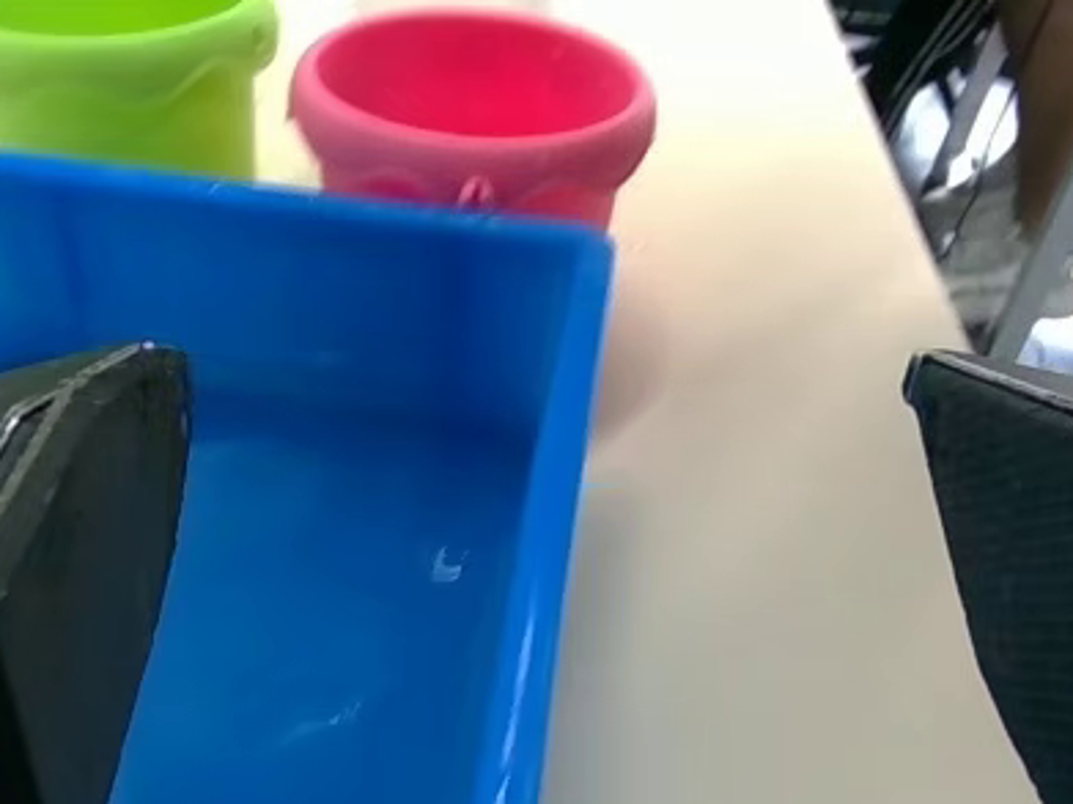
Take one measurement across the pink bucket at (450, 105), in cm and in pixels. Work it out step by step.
Real size ≈ 10.6 cm
Endpoints: (292, 85), (651, 132)
Size in the image = sqrt((651 - 292)^2 + (132 - 85)^2) = 362 px
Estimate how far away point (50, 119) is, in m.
0.33
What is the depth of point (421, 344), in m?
0.30
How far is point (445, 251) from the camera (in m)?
0.28
